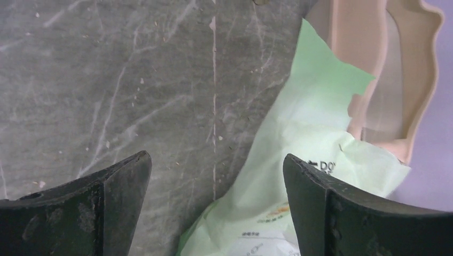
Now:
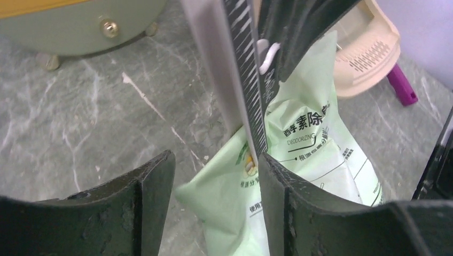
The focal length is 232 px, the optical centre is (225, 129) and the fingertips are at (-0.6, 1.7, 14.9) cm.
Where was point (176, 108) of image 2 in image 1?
[229, 81]
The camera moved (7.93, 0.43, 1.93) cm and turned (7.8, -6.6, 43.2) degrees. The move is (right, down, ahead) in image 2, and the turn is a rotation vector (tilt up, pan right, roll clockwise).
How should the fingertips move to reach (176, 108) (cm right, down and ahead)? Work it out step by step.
Match in image 1: (229, 81)
Lens distortion: small
Corrected for the turn = (229, 81) rotated by (-7.8, 6.6, -43.2) degrees = (231, 111)
Parallax in x = 231 - 176 = 55 px
Pixels from centre = 231 - 225 = 6 px
Depth = (focal length * move right - pixels from centre * move ahead) / parallax = (232 * 7.93 - 6 * 1.93) / 55 = (1839.76 - 11.58) / 55 = 1828.18 / 55 = 33.2 cm
Right of the camera = (x - centre x) * depth / focal length = (176 - 225) * 33.2 / 232 = -7.0 cm
Down from the camera = (y - centre y) * depth / focal length = (108 - 129) * 33.2 / 232 = -3.0 cm
From the fingertips = (right, down, depth) - fingertips = (-7.0, -3.0, 33.2) - (-0.6, 1.7, 14.9) = (-6.4, -4.7, 18.3) cm
Between the fingers? no
